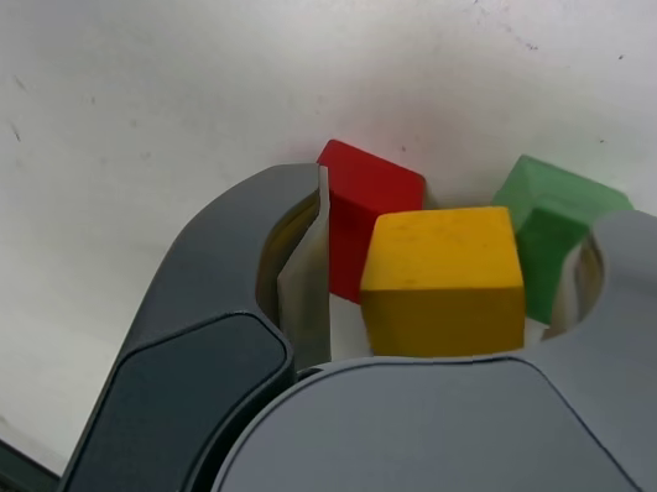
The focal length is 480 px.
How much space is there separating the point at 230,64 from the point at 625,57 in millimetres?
129

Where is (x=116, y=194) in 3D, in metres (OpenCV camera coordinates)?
(-0.097, -0.024, 0.217)

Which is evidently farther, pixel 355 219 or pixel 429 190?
pixel 429 190

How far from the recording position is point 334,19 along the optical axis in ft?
0.517

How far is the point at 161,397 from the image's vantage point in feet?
0.217

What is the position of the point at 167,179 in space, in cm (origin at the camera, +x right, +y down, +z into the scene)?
(-7.0, -2.9, 20.6)

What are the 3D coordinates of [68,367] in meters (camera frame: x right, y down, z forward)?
(-0.164, 0.077, 0.300)

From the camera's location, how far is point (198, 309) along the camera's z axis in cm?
7.7

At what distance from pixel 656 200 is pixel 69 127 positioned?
23.1 centimetres

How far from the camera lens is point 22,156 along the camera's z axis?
216 millimetres

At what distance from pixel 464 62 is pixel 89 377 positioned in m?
0.281

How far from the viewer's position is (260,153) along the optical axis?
190mm

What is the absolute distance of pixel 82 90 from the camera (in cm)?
19.2

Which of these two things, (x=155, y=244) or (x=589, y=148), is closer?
(x=589, y=148)

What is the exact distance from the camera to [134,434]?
0.062m

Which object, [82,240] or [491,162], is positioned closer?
[491,162]

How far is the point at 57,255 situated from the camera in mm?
247

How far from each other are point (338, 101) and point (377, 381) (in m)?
0.131

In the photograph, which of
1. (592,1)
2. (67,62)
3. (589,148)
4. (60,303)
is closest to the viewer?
(592,1)

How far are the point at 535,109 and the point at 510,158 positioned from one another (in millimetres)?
19

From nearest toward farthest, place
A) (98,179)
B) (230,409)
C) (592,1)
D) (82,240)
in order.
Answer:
1. (230,409)
2. (592,1)
3. (98,179)
4. (82,240)

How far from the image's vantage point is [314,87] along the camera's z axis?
0.171 m
